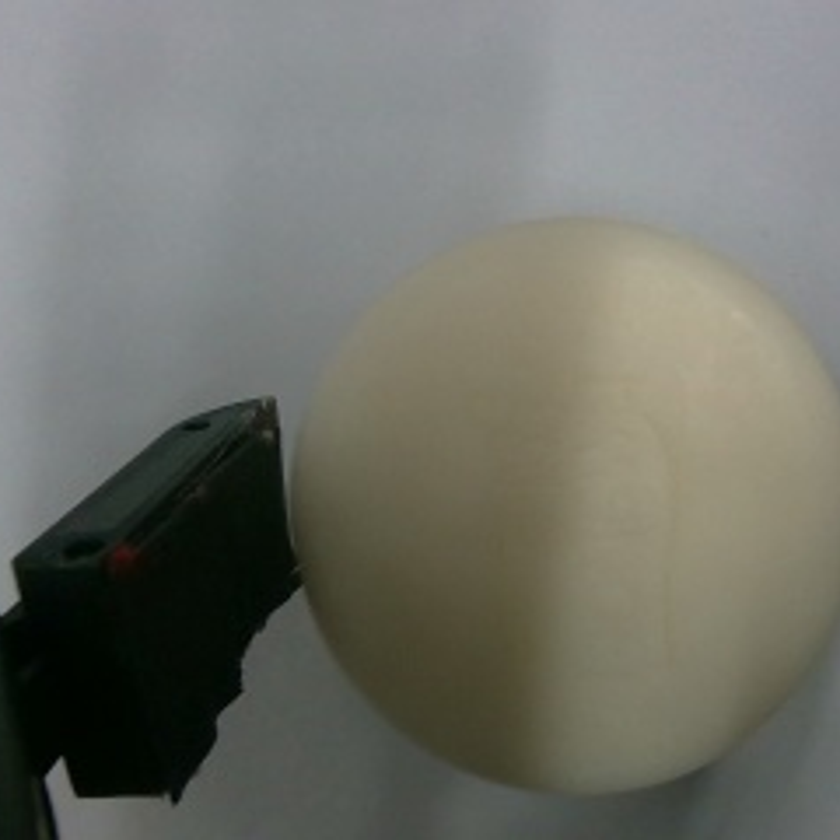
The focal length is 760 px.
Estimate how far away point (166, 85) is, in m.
0.12
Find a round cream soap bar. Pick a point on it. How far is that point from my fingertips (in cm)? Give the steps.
Where the fingertips would meet: pixel (590, 463), depth ≈ 11.2 cm
Round cream soap bar: pixel (575, 470), depth ≈ 8.0 cm
Forward = object depth - fingertip depth = 8.0 - 11.2 = -3.2 cm
Right of the fingertips ≈ -0.5 cm
Down from the fingertips ≈ -0.1 cm
Total distance = √(forward² + right² + down²) = √((-3.2)² + (-0.5)² + (-0.1)²) = 3.2 cm
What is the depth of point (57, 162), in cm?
12.0
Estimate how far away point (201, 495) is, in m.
0.07
